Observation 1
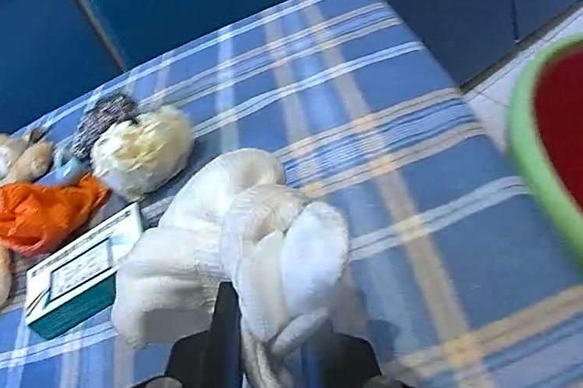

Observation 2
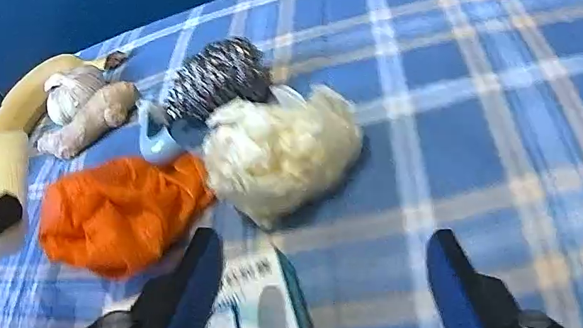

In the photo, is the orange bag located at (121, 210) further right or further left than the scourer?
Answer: left
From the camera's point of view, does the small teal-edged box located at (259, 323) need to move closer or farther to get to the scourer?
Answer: farther
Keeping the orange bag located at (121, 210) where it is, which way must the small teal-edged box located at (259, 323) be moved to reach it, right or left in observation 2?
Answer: left
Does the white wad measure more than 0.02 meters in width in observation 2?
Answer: yes
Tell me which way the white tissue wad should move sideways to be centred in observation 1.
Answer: right
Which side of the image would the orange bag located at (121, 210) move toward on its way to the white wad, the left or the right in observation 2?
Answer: right
